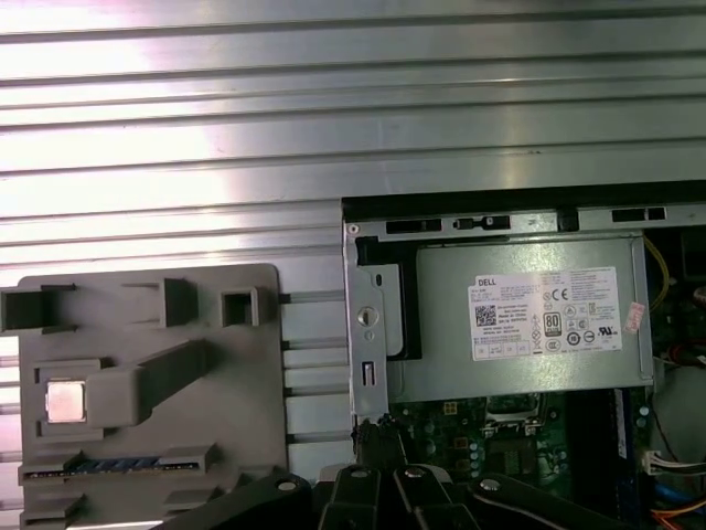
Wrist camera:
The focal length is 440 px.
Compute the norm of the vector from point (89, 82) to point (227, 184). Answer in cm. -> 15.3 cm or so.
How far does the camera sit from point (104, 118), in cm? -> Somewhere near 38.1 cm.
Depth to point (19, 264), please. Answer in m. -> Around 0.376 m.
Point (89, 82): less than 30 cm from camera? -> No.
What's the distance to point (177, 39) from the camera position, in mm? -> Estimated at 384 mm.
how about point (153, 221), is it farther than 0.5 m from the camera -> No.
